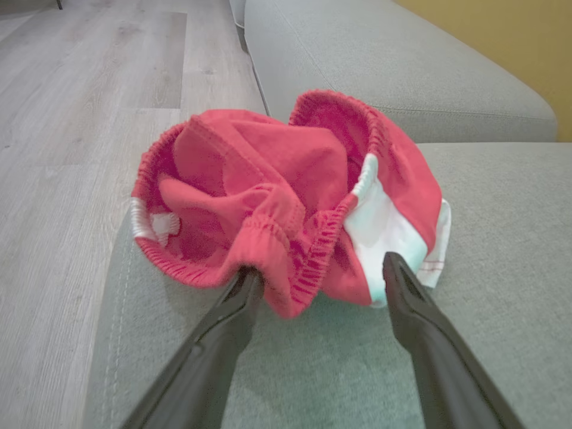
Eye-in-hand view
Input: Find any seat and give the pixel.
Output: column 566, row 249
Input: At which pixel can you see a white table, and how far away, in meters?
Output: No white table visible
